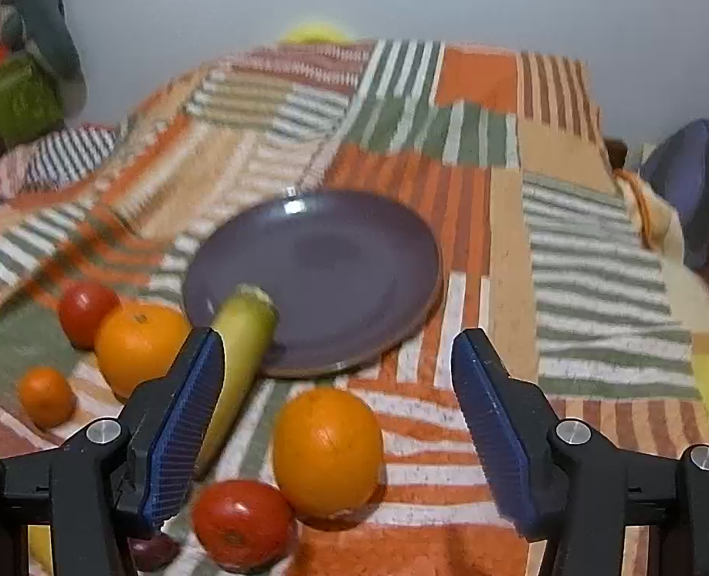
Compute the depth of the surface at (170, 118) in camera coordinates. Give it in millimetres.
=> 520 millimetres
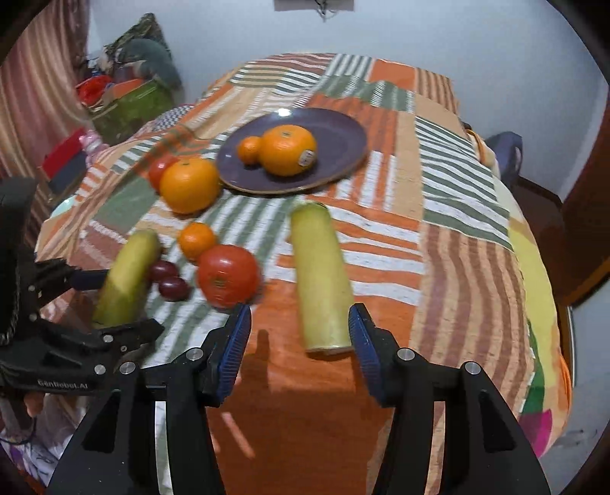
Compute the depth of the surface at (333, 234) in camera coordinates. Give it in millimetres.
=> 171 millimetres
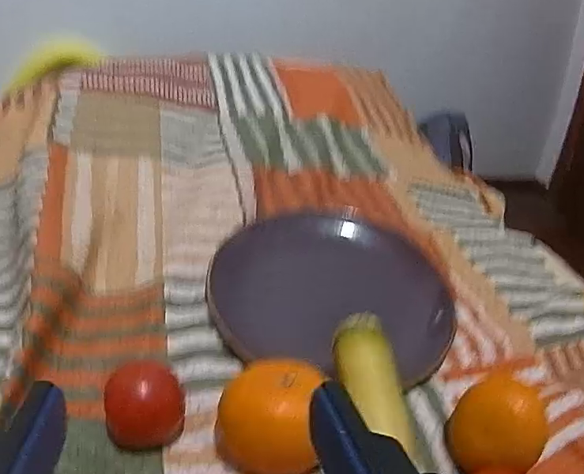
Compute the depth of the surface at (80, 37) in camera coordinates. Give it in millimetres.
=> 1154 millimetres
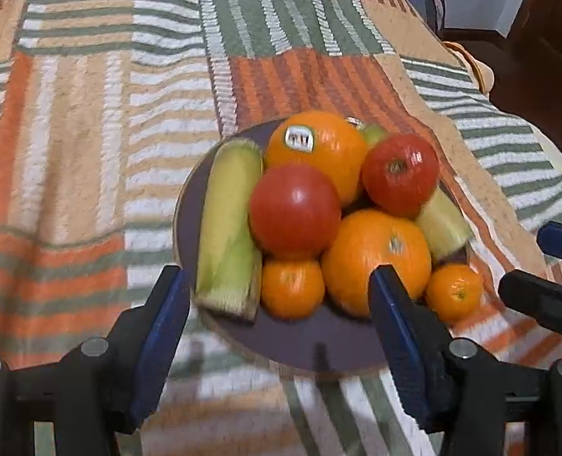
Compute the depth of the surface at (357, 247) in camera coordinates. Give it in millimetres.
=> 202 millimetres
